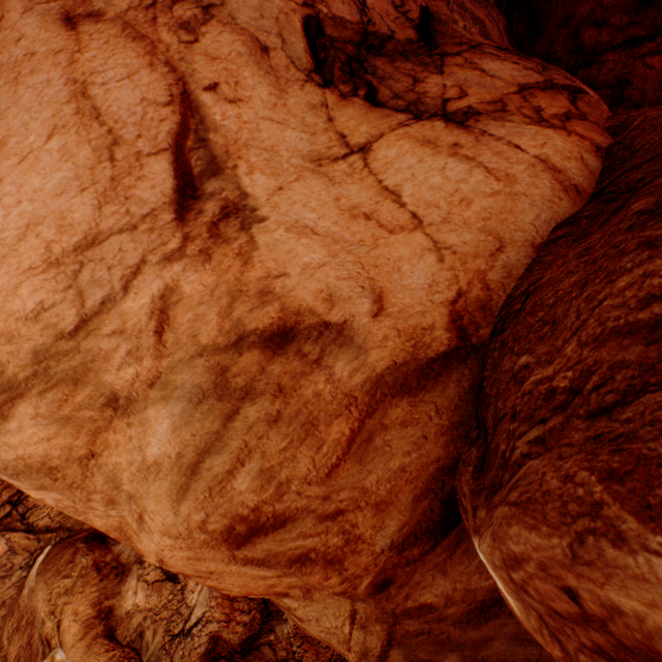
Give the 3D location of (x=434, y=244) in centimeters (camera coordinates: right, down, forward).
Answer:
(140, -116, 445)

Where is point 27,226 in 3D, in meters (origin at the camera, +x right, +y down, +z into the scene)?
(-4.18, -1.44, 4.55)

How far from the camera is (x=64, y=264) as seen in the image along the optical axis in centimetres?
456

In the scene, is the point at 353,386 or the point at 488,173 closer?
the point at 353,386

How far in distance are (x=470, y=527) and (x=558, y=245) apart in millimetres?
3697

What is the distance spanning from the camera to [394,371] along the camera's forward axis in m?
4.21

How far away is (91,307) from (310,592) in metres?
6.22

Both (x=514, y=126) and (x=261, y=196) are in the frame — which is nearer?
(x=261, y=196)

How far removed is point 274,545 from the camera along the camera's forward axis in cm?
504

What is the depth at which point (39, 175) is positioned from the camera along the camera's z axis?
4598 millimetres

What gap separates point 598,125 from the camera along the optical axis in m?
5.41

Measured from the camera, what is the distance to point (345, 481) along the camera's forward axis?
445 centimetres

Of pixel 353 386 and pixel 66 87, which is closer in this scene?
pixel 353 386

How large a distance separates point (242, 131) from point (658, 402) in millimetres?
5569

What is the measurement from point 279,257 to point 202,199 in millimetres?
1505

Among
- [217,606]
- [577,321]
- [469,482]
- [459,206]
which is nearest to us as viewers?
[577,321]

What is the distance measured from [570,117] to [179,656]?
1662 cm

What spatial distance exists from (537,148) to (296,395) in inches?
197

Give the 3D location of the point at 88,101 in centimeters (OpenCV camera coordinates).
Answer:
(-342, -323, 466)

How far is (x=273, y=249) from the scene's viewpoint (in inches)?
171

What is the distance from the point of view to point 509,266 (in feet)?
14.6

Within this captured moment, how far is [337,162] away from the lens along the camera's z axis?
4926 mm

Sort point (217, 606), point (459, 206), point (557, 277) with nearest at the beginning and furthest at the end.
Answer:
point (557, 277), point (459, 206), point (217, 606)
